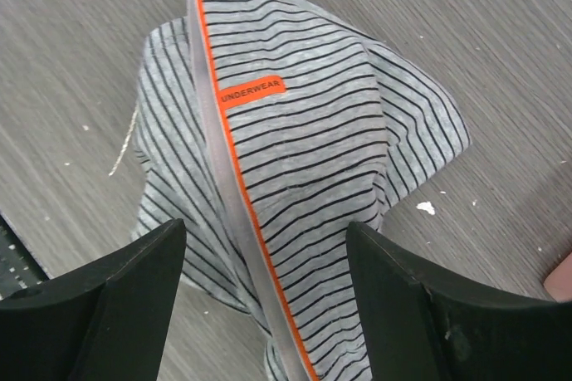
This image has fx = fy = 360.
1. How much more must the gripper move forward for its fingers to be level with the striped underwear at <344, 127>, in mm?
39 millimetres.
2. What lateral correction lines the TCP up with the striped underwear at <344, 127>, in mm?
Right by 36 millimetres.
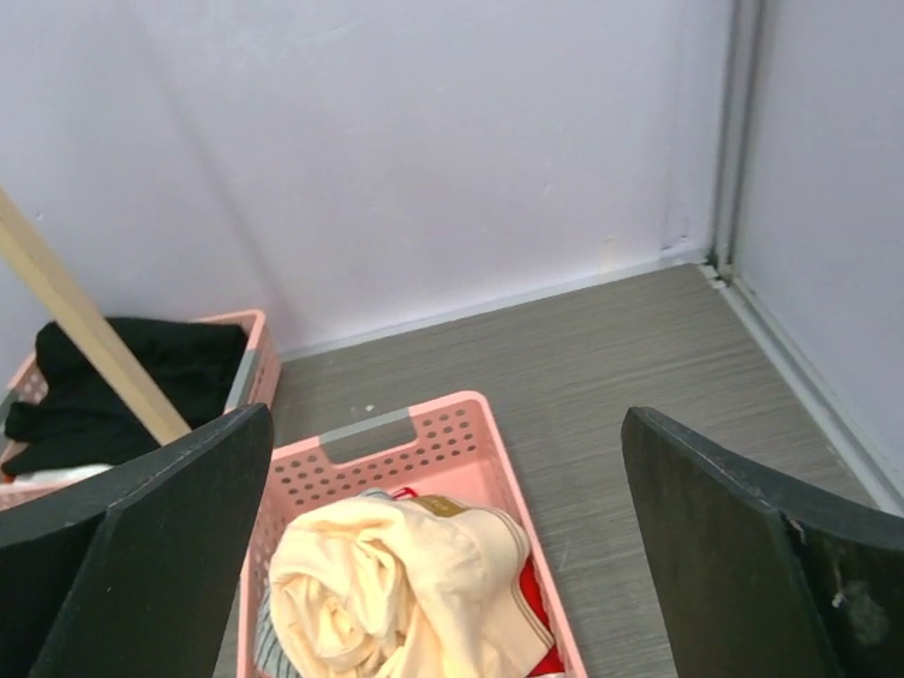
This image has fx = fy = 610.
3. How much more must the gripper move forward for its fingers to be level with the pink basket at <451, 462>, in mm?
195 millimetres.
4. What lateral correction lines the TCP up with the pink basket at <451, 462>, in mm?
Right by 1 millimetre.
